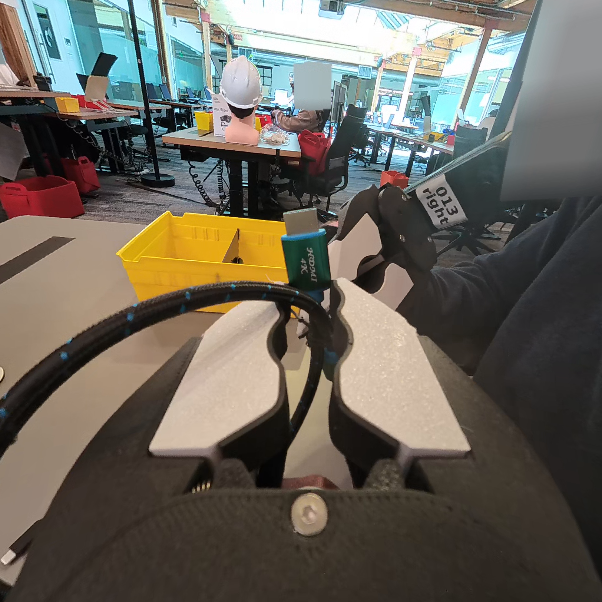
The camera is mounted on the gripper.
<question>How far does the spot at pixel <279, 212> lie from the point of view of this shot, in centimetres? Just the number.</question>
<answer>292.1</answer>
<question>How far does the spot at pixel <317, 167> lie from the point of view of this shot, in centimetres? Just the number.</question>
<answer>248.6</answer>
<question>How far does the spot at pixel <259, 374> lie from the point of view of this shot, in centimetres? Just the number.</question>
<answer>8.0</answer>
<question>How far does the spot at pixel <22, 543> lie from the point of view of this shot, in centimetres? Just the number.</question>
<answer>24.1</answer>
<question>How far does the spot at pixel <81, 435> lie from the point of view of this shot, in centimetres? Just the number.</question>
<answer>32.3</answer>
<question>How far does the spot at pixel <558, 212> lie from the point of view of this shot, in centimetres? Just the number.</question>
<answer>36.4</answer>
<question>What's the distance from my viewpoint to the spot at pixel <288, 268>, in centimetres? Just the number.</question>
<answer>13.0</answer>
